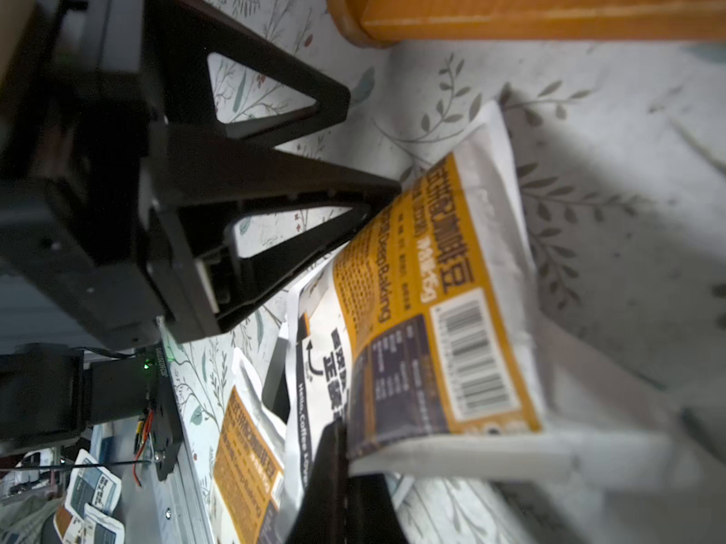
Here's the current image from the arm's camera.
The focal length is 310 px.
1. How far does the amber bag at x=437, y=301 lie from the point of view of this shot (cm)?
7.3
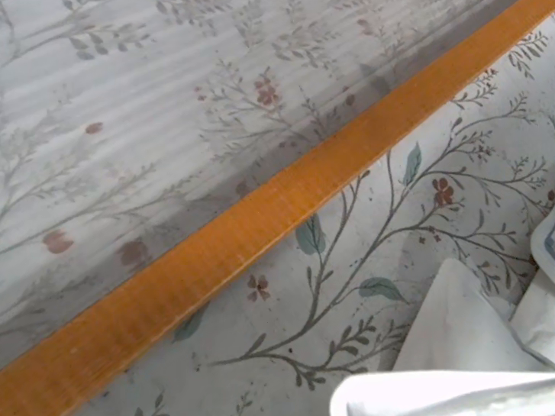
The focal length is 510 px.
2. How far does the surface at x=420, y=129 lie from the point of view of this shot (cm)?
28.3
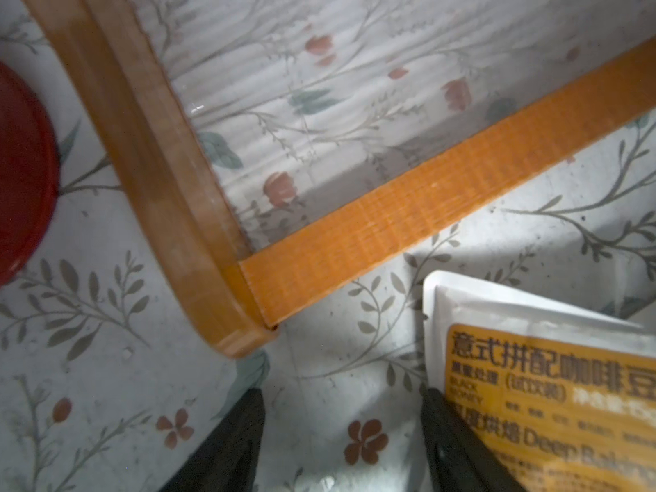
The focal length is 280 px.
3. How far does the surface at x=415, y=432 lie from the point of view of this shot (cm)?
10.2
